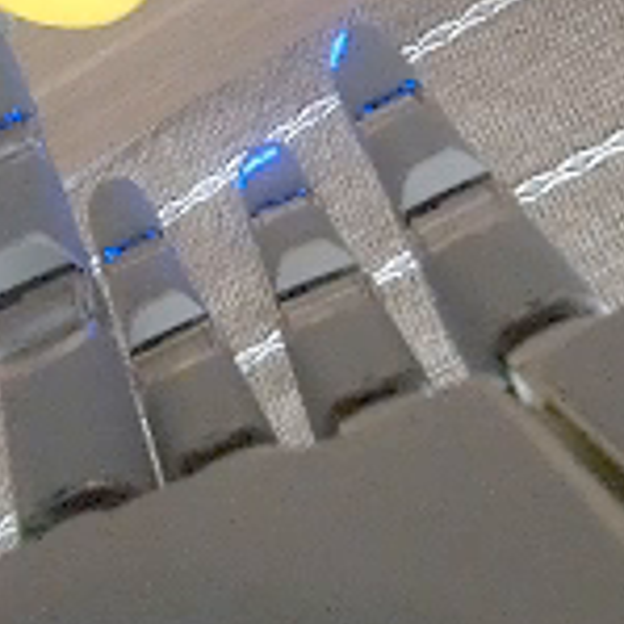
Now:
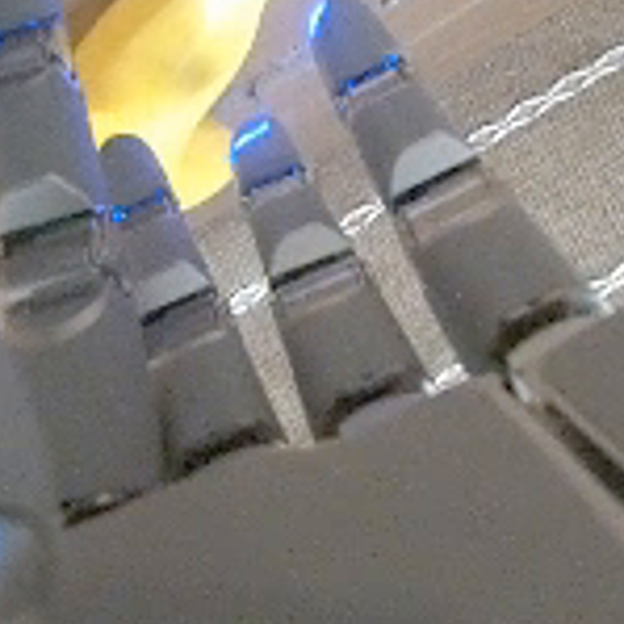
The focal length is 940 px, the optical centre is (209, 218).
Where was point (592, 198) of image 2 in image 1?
[542, 94]
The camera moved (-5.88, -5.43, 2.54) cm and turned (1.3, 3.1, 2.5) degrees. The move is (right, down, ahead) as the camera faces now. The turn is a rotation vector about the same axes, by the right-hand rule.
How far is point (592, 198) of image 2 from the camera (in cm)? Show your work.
In image 1: (542, 94)
Lens distortion: small, but non-square pixels can throw off triangulation
Estimated depth ~ 55.1 cm
